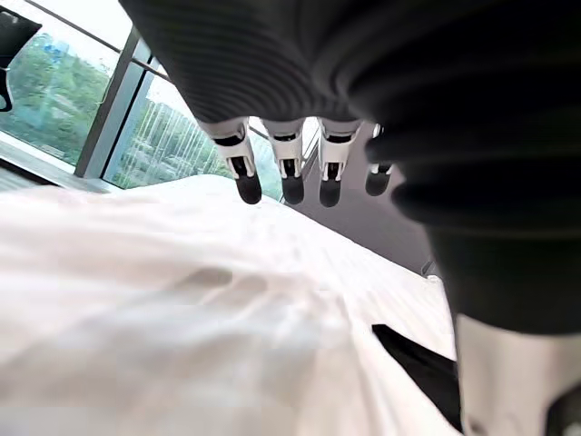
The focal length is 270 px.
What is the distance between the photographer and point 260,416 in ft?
0.433

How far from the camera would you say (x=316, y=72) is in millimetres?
72

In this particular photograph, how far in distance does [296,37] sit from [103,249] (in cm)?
19.7

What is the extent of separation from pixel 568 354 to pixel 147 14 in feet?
0.429

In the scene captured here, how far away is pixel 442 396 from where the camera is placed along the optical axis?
198 mm

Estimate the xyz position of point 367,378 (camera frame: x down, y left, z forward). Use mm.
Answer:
(108, -49, 196)

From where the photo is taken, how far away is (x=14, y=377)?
100 mm

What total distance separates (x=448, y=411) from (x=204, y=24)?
0.258 meters

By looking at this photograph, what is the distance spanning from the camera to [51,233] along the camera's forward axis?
18.2 cm

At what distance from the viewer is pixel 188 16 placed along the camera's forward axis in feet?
0.227

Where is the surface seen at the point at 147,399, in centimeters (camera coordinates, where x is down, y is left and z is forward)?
(7.2, 6.3, 11.6)

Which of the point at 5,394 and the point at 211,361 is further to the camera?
the point at 211,361

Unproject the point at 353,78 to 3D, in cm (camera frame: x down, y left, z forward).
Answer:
(-3.4, -1.3, 6.4)

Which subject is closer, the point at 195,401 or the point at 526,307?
the point at 526,307

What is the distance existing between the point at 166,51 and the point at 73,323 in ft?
0.426

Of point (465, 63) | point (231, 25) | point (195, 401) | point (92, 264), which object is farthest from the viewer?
point (92, 264)

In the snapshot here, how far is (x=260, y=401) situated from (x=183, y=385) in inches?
1.53

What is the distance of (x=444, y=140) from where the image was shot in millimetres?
53

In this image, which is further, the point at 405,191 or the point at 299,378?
the point at 299,378

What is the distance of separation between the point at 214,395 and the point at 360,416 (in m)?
0.087

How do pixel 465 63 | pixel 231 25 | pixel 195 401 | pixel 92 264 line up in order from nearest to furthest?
pixel 465 63, pixel 231 25, pixel 195 401, pixel 92 264

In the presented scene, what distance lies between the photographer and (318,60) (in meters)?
0.068

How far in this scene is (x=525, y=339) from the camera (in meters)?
0.063
